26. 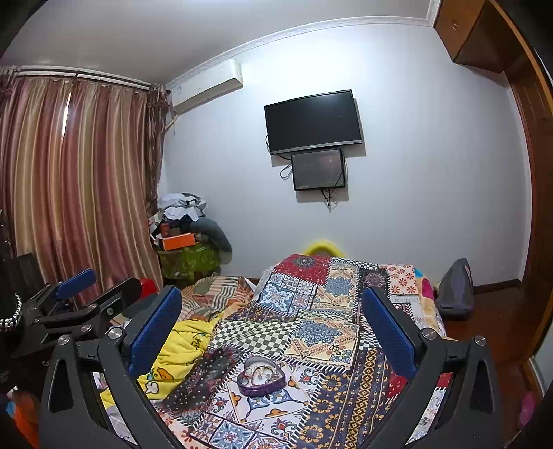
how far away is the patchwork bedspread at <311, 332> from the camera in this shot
52 cm

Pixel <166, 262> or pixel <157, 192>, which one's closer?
Pixel <166, 262>

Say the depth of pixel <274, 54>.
150 cm

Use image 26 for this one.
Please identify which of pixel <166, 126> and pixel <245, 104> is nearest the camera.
Pixel <245, 104>

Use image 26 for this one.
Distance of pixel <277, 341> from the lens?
51 cm

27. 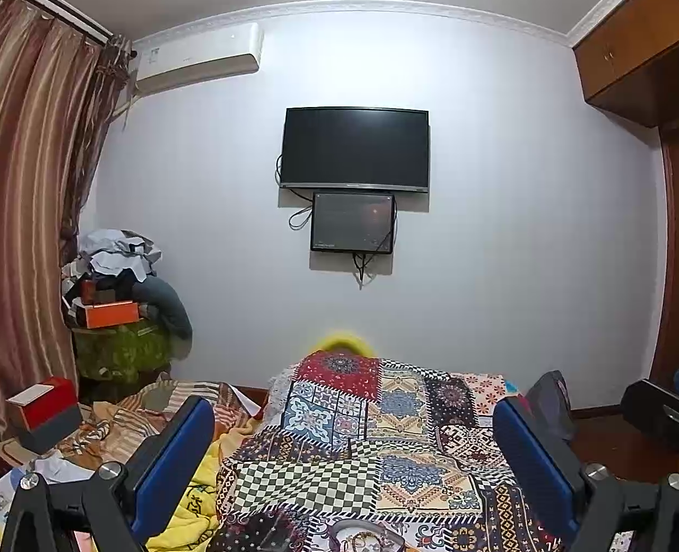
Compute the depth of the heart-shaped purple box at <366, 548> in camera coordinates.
33 cm

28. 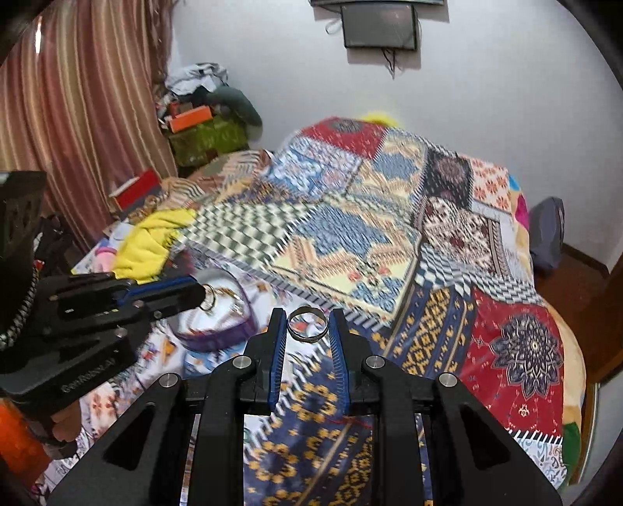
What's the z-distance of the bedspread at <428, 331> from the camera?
22 cm

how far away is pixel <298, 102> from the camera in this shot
135 cm

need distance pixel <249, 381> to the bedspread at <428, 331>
22 cm

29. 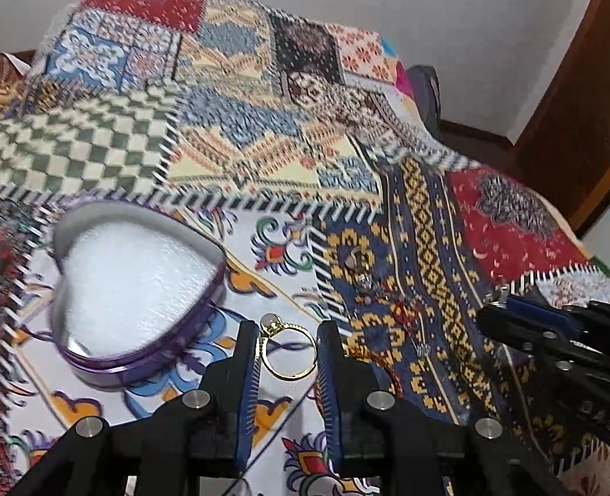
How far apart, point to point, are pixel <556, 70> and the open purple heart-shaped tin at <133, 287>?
235 cm

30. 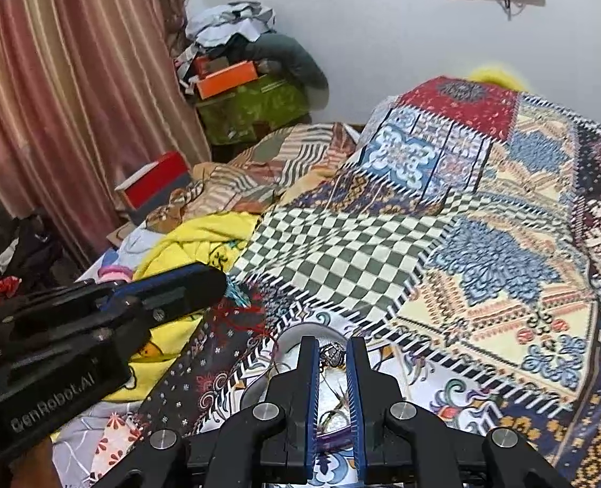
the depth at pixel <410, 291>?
28 cm

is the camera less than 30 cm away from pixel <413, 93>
No

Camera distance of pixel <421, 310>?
26 cm

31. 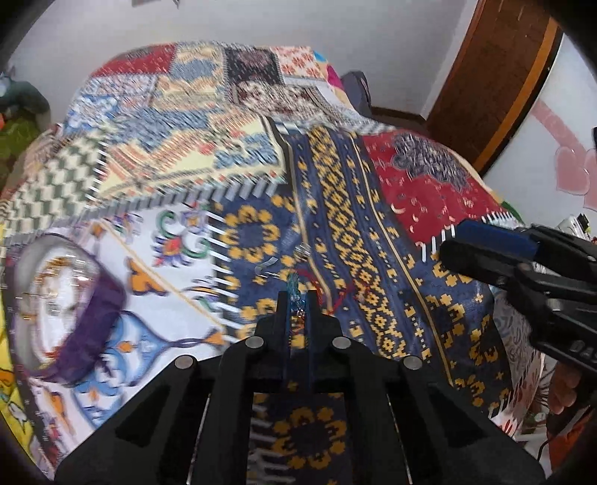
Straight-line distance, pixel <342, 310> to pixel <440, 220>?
11 cm

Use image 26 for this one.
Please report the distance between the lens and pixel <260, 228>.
189 cm

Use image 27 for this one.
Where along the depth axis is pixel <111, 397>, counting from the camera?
138 cm

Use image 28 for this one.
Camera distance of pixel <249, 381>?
7 cm

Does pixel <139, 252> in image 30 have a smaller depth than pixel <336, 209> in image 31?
No

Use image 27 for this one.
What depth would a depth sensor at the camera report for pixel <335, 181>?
161 cm

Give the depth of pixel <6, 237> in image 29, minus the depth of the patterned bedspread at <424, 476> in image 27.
-30 cm

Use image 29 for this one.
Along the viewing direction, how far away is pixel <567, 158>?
149 cm

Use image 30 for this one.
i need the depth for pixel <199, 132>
177 cm

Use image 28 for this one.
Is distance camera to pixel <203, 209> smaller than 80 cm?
Yes

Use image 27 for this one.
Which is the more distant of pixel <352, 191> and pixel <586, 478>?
Pixel <352, 191>

